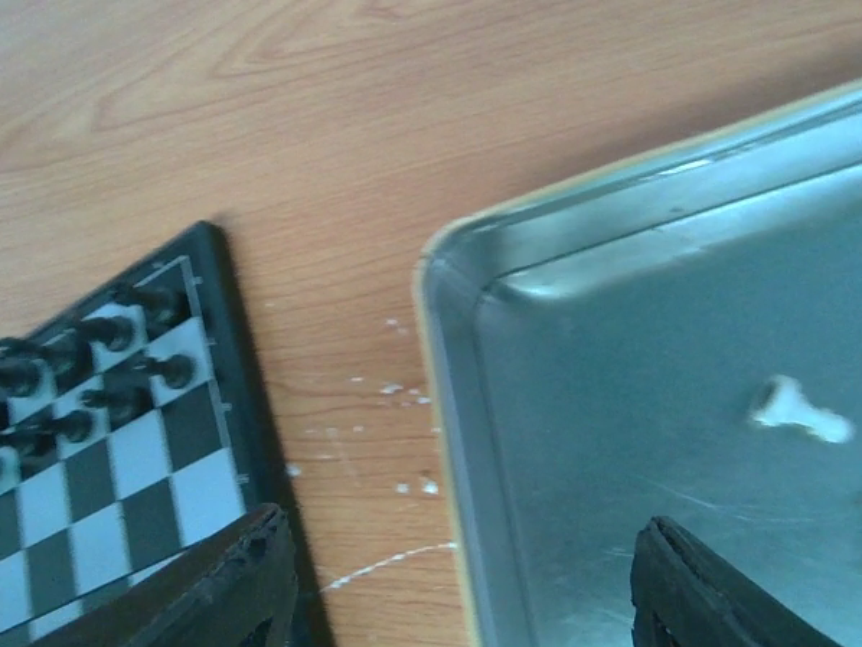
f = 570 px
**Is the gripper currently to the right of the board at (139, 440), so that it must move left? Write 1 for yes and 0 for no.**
1

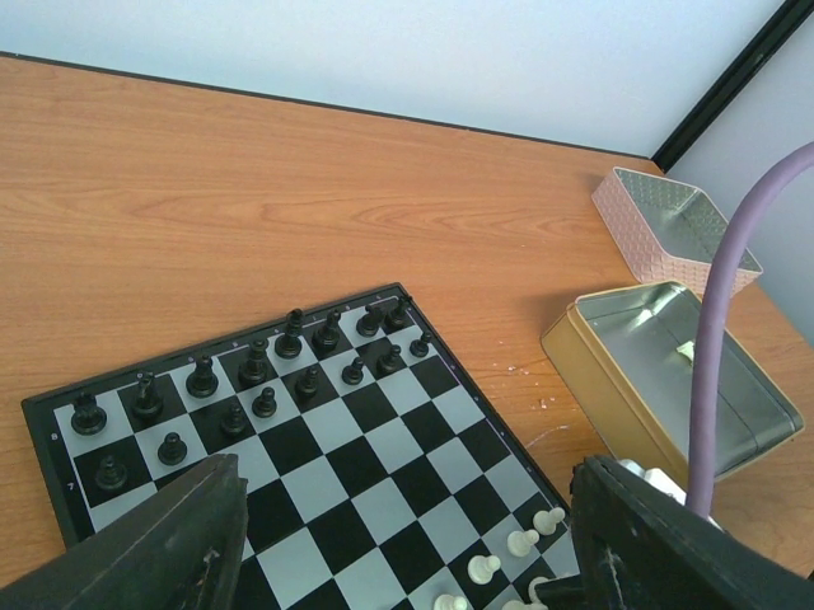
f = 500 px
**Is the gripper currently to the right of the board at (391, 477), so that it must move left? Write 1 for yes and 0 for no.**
1

